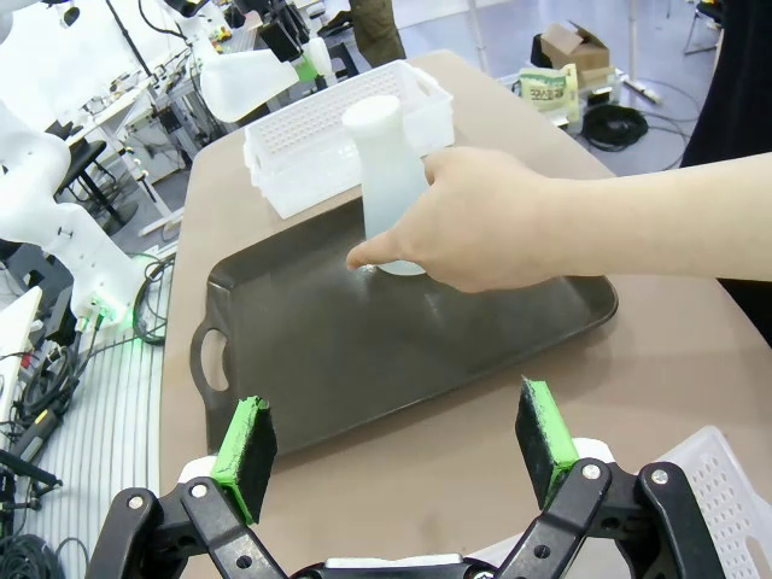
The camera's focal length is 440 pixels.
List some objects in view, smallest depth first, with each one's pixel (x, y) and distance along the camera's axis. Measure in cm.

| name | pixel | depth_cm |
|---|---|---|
| dark gray serving tray | [332, 349] | 42.8 |
| white plastic basket | [300, 156] | 68.2 |
| cardboard box | [562, 46] | 183.3 |
| black cable coil | [608, 128] | 185.5 |
| black stool | [83, 153] | 236.2 |

